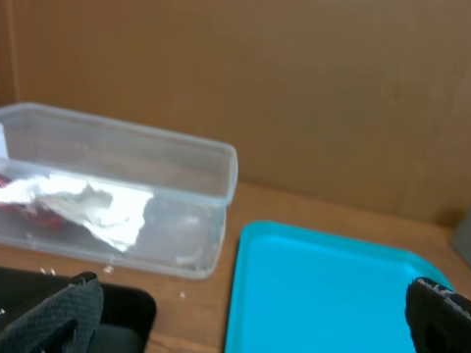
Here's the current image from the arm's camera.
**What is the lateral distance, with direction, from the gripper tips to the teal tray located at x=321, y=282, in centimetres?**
right 8.4 cm

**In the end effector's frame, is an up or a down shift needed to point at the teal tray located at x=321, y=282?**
down

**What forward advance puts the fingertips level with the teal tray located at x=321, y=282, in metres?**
0.238 m

